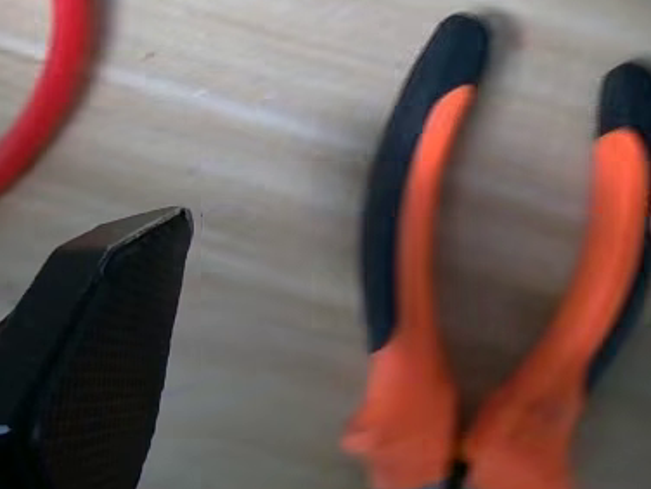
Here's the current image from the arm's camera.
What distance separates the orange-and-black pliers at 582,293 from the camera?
Maybe 5.2 inches.
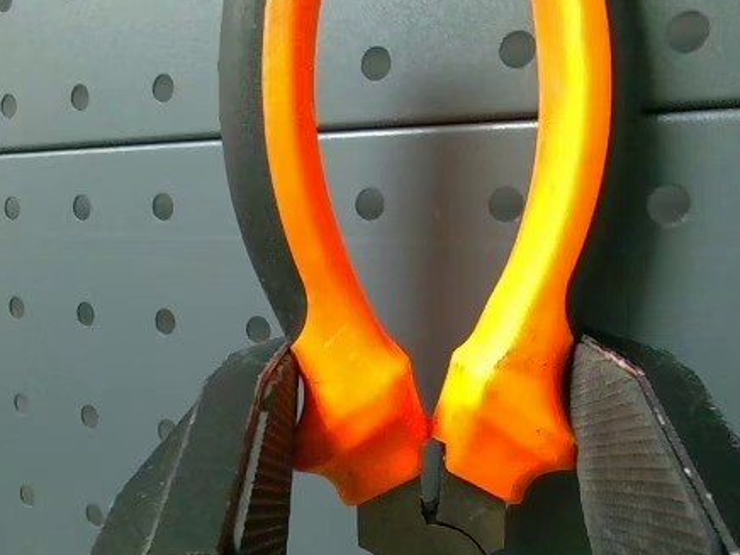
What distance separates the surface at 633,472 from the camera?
Maybe 2.9 inches.
